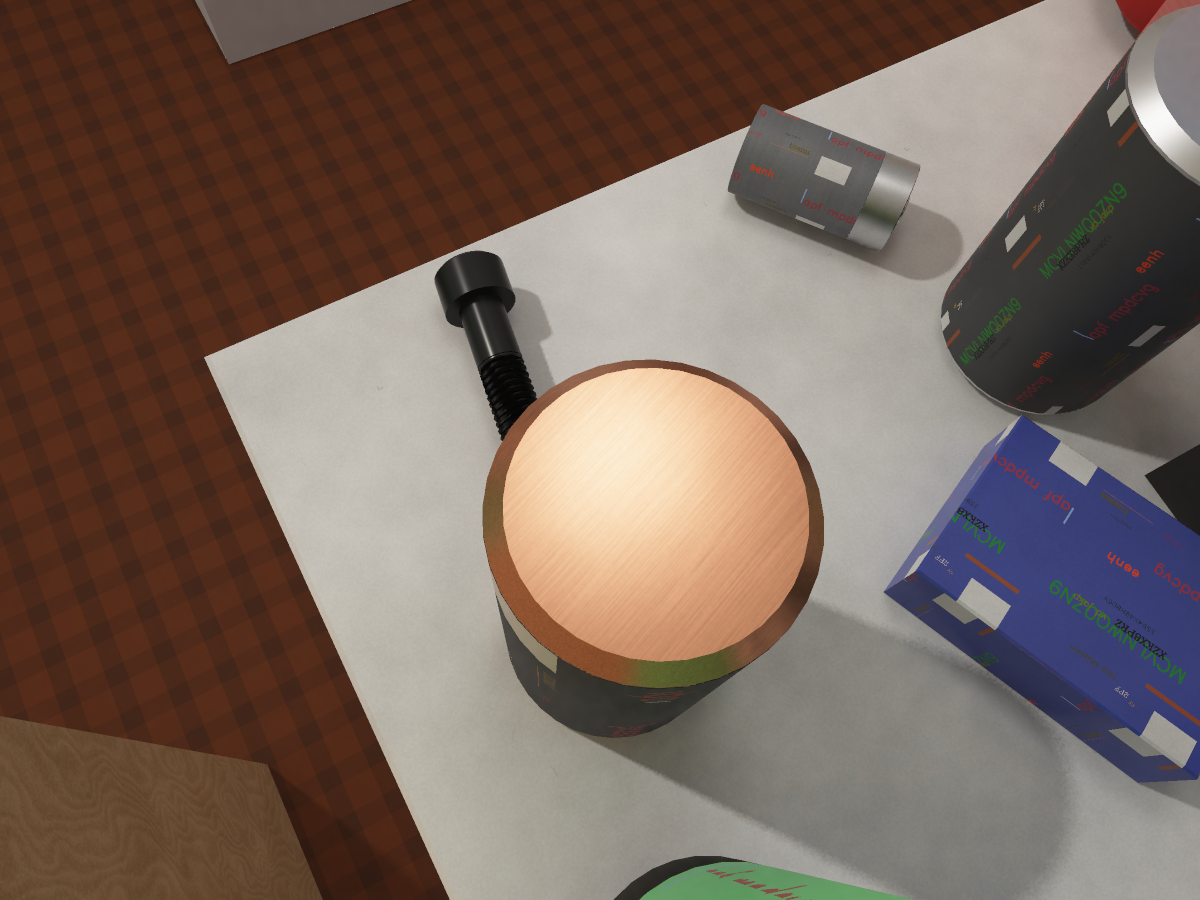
Is the battery at 823,178 out past 60 centimetres from the camera? (Y/N)
N.

Which of point 672,573 and the box at 1069,598 is at the greater distance from the camera?
box at 1069,598

i need the depth for the can at 646,541
Use centimetres. Number only.
16.7

